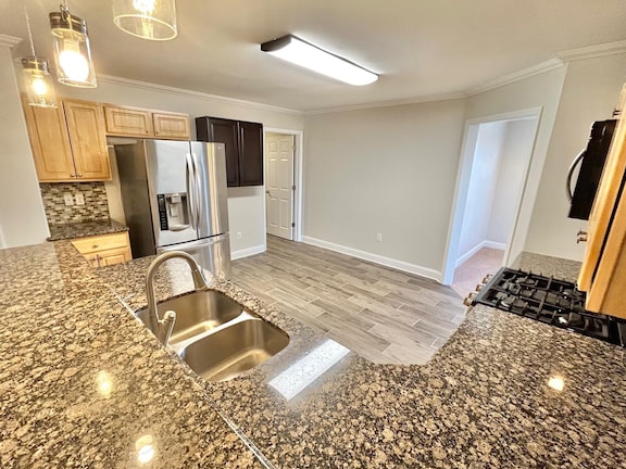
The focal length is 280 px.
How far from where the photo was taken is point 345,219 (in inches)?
193

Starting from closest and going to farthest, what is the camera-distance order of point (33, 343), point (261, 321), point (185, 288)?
1. point (33, 343)
2. point (261, 321)
3. point (185, 288)

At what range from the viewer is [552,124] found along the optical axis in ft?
7.79

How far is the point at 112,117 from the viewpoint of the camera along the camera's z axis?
2.79 m

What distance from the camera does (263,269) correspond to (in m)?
4.20

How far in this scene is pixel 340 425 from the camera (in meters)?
0.64

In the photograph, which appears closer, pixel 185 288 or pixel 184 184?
pixel 185 288

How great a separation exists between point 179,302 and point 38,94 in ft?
4.96

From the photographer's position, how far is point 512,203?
17.1 ft

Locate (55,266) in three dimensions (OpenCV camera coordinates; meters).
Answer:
(-1.31, 0.16, 1.36)

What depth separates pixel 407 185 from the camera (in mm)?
4079

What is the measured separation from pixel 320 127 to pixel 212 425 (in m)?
4.94

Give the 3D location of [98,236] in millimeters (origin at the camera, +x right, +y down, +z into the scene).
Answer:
(-2065, 19, 2583)

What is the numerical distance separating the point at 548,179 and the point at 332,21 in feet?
7.11

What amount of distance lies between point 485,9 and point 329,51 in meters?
1.04

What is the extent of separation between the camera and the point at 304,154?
5.25 metres

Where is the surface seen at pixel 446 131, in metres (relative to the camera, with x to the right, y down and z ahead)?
(1.69, -1.30, 3.63)

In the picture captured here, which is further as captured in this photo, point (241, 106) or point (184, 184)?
point (241, 106)

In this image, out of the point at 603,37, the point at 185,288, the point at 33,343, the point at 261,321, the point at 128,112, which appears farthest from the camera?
the point at 128,112

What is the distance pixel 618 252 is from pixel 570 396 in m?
0.48

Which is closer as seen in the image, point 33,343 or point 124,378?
point 124,378

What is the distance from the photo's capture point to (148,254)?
2919mm

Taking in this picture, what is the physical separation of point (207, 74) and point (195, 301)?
2477 millimetres
